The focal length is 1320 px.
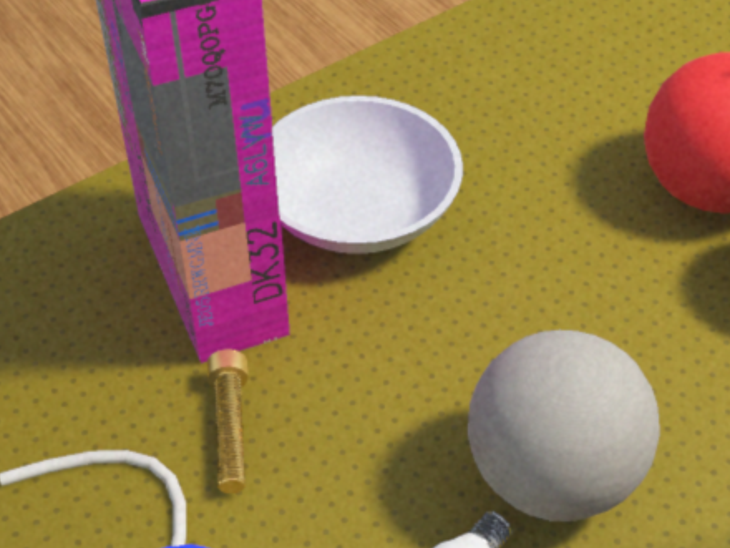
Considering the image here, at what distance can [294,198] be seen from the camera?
22.55 inches

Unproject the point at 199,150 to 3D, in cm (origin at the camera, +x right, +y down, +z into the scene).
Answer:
(-5.5, -4.1, 44.1)

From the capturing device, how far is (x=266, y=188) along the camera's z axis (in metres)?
0.466

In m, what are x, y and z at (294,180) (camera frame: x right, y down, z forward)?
(-0.031, -0.041, 0.578)

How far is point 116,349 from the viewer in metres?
0.527

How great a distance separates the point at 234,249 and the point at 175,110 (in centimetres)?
7.3

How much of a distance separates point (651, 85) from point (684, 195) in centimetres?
9.6

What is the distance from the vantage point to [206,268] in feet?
1.584

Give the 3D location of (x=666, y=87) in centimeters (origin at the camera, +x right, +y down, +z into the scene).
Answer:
(12.7, -7.8, 55.3)

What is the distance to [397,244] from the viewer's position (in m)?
0.540

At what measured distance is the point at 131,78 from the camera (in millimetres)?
458

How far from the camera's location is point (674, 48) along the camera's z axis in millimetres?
648

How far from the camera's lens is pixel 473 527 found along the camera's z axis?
45.5 centimetres

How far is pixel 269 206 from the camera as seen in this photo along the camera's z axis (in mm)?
473
